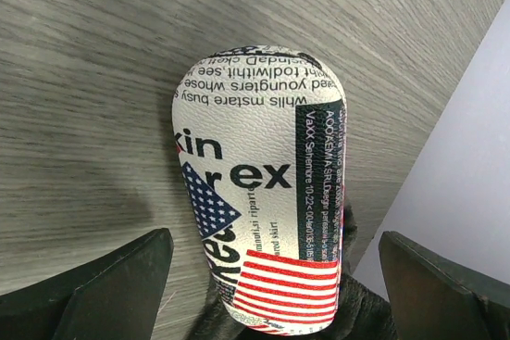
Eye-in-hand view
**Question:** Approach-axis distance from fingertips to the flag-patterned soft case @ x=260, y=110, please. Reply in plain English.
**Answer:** Looks like 12 millimeters.

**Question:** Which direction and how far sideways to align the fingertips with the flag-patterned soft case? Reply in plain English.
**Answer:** 4 millimeters to the left, more or less.

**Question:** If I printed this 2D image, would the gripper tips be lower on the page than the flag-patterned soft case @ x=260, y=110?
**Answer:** Yes.

